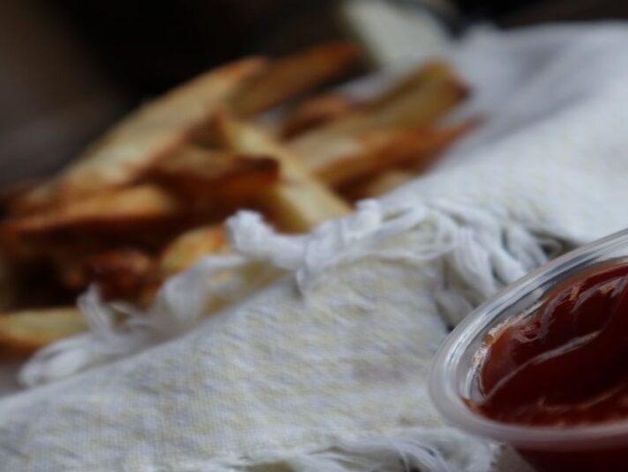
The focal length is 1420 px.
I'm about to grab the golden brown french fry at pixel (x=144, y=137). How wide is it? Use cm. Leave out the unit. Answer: 1.4
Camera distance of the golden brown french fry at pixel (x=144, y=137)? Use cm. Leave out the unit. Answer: 37.0
